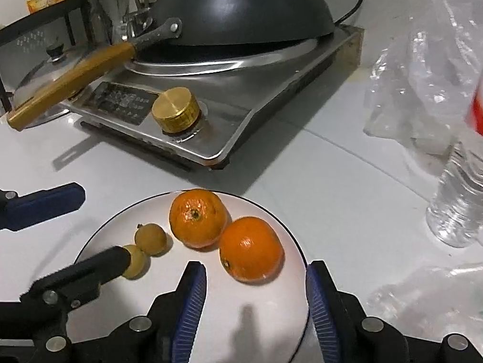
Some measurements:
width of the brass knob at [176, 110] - 3.7 centimeters
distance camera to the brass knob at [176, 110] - 22.6 centimeters
